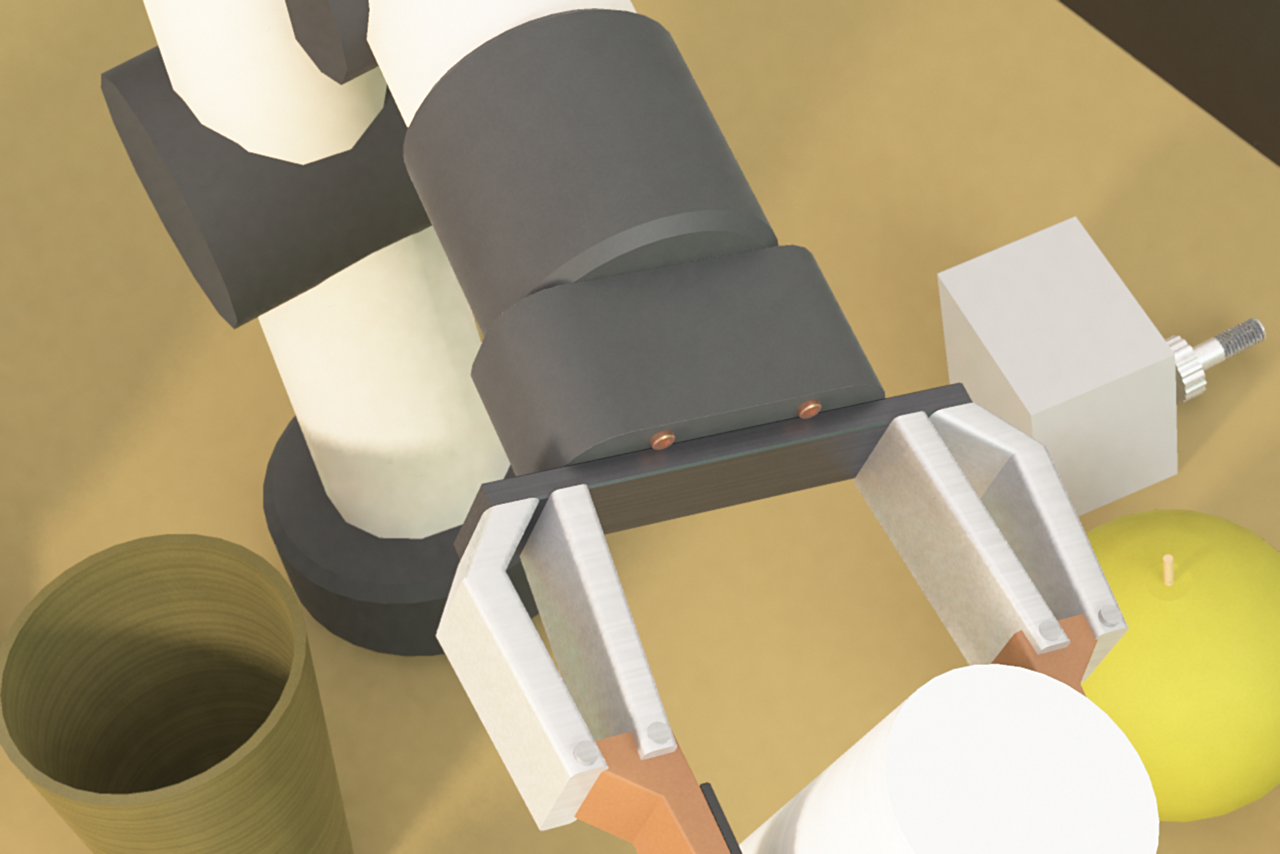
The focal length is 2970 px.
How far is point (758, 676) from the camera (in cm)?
85.3
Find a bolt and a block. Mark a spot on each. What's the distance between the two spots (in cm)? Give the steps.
Bolt: at (1210, 355), depth ≈ 88.4 cm
Block: at (1065, 360), depth ≈ 83.7 cm
Gap across the image ≈ 5.0 cm
Depth gap = 88.4 - 83.7 = 4.7 cm
Straight-line distance = sqrt(gap across the image^2 + depth gap^2) = sqrt(5.0^2 + 4.7^2) = 6.9 cm
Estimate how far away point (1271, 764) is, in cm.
76.1
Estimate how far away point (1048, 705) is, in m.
0.535
